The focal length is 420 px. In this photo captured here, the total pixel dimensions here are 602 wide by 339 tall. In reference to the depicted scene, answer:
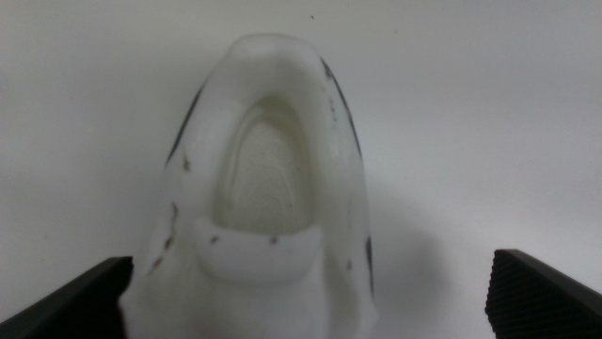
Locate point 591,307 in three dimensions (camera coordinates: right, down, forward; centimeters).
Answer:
(5.7, 2.7, 8.3)

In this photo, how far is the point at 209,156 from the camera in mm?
135

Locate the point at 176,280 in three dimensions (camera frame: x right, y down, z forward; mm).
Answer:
(-34, 30, 116)

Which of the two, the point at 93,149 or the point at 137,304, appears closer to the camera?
the point at 137,304

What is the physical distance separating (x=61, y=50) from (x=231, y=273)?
0.318 ft

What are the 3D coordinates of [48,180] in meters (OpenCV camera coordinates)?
(-0.083, 0.004, 0.140)

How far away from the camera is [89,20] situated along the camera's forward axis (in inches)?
5.75

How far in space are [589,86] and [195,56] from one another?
0.14 m

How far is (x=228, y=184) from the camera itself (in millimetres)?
140

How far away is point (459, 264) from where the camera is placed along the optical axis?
0.14 meters

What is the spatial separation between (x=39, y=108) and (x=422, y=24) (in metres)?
0.13

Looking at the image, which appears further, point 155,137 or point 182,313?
point 155,137

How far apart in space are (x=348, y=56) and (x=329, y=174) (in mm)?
42

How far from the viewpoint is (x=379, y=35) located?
5.88 inches

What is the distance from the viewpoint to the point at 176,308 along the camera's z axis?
113 millimetres

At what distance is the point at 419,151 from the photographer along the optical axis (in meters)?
0.15

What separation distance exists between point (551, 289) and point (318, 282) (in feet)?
0.20

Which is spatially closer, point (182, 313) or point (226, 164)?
point (182, 313)

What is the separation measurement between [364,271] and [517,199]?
0.191 feet

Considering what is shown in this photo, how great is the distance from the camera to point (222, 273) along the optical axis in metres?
0.12

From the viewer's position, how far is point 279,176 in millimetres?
141
